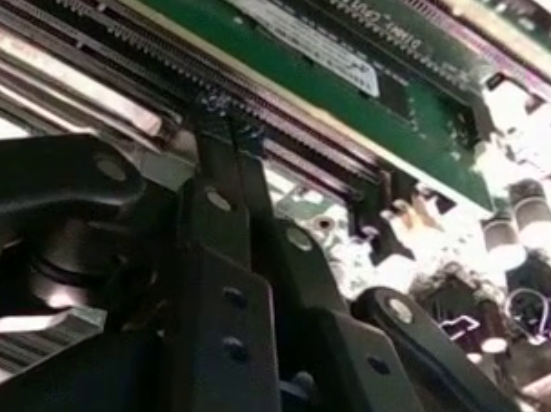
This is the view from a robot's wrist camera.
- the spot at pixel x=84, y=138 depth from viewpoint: 0.117 metres.
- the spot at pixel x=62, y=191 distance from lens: 0.099 metres.
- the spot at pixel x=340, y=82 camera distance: 0.123 metres.
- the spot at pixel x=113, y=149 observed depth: 0.119 metres.
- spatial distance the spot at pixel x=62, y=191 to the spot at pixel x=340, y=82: 0.051 metres.
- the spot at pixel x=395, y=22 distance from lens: 0.141 metres.
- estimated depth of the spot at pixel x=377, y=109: 0.126 metres.
